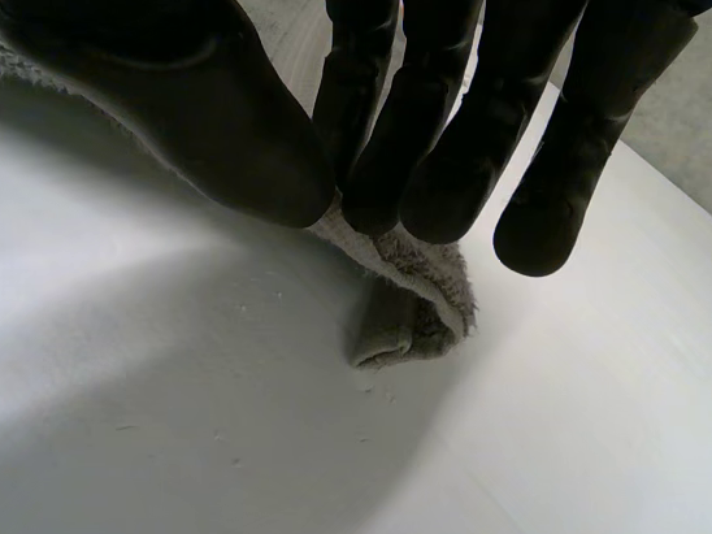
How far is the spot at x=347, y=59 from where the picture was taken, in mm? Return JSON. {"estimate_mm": 137}
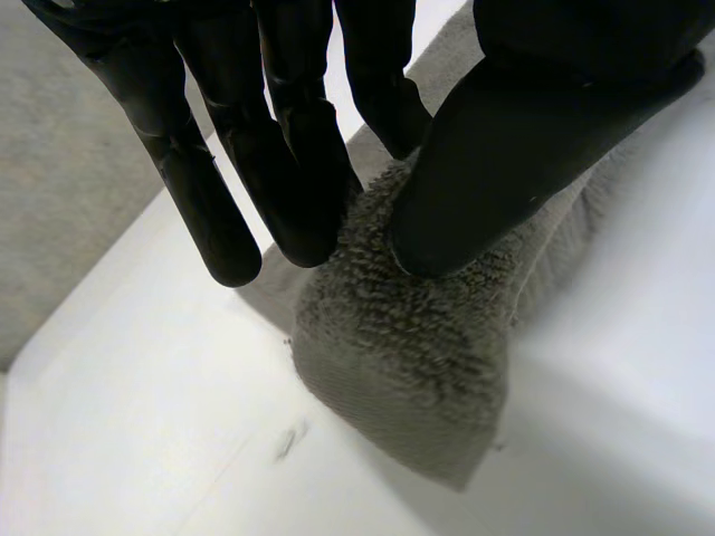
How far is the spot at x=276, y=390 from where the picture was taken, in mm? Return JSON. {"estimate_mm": 292}
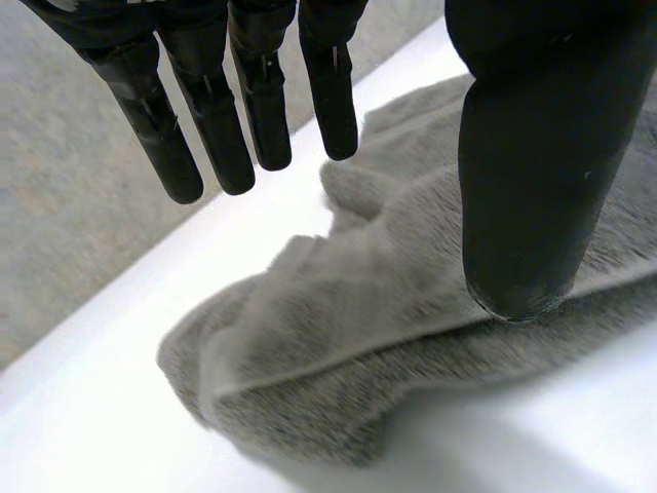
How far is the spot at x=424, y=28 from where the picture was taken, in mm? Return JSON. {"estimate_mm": 824}
